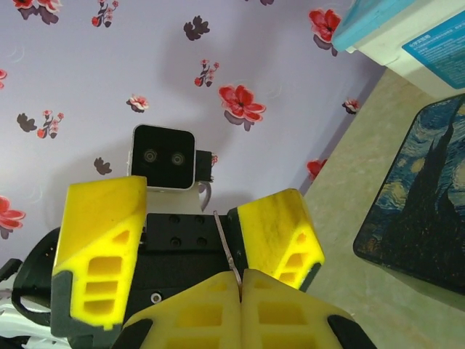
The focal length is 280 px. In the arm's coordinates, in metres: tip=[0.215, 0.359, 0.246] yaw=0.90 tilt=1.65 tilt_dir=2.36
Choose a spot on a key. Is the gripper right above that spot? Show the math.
Key: at (227, 251)
Where the gripper would land: (239, 285)
Gap right in the picture ≈ -0.030 m
Gap up in the picture ≈ 0.072 m
Picture right, in the arm's axes = (cos(yaw), sin(yaw)) = (cos(0.90), sin(0.90)) = (0.622, 0.783)
Picture up, in the arm's axes = (-sin(yaw), cos(yaw)) = (-0.783, 0.622)
Move = gap right × picture right + gap up × picture up = -0.030 × (0.622, 0.783) + 0.072 × (-0.783, 0.622) = (-0.075, 0.021) m
Goal = tip + move = (0.215, 0.359) + (-0.075, 0.021) = (0.140, 0.380) m
Distance to move = √((-0.075)² + 0.021²) = 0.078 m
Lined up (within 0.02 m)? 0.078 ≥ 0.02, so no
